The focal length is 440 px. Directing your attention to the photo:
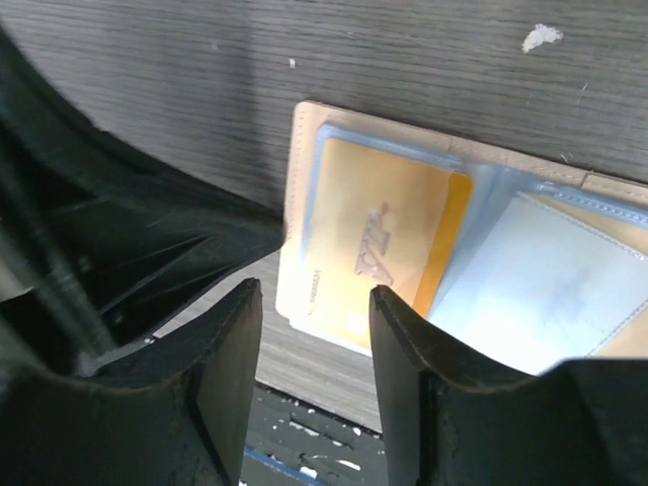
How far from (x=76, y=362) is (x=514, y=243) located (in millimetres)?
155

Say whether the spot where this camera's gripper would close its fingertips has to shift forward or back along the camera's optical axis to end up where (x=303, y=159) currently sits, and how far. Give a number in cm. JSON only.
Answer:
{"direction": "forward", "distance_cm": 2.8}

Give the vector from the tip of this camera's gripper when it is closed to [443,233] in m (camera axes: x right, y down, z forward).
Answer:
(0.049, -0.021, 0.016)

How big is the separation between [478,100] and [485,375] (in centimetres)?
10.1

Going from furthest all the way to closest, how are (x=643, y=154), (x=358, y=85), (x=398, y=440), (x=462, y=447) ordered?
(x=358, y=85), (x=643, y=154), (x=398, y=440), (x=462, y=447)

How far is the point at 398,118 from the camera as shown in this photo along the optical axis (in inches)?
6.12

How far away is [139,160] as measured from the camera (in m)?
0.145

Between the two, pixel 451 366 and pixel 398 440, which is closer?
pixel 451 366

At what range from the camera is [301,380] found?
237mm

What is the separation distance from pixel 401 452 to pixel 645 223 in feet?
0.351

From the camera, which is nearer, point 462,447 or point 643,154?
point 462,447

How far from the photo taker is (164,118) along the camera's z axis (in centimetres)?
19.8

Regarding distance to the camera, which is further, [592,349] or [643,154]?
[592,349]

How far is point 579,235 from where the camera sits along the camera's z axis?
14.7 cm

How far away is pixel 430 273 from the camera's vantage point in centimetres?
17.5

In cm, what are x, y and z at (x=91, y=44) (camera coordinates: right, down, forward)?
(-10.5, -9.0, 19.7)

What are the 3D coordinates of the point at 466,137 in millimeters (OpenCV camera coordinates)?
(48, -36, 149)

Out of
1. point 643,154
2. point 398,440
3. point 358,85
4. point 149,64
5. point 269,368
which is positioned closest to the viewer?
point 398,440

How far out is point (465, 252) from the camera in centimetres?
16.6

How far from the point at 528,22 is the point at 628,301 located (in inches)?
3.85

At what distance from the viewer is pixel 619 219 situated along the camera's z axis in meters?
0.140

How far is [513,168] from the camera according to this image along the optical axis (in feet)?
0.481

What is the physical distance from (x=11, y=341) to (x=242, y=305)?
6.1 centimetres

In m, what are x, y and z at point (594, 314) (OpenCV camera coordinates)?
(0.097, 0.025, 0.155)

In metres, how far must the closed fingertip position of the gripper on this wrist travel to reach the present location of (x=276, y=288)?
0.067

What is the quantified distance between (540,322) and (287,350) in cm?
12.4

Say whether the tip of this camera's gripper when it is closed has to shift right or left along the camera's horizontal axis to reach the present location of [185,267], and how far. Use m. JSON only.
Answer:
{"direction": "left", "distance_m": 0.049}
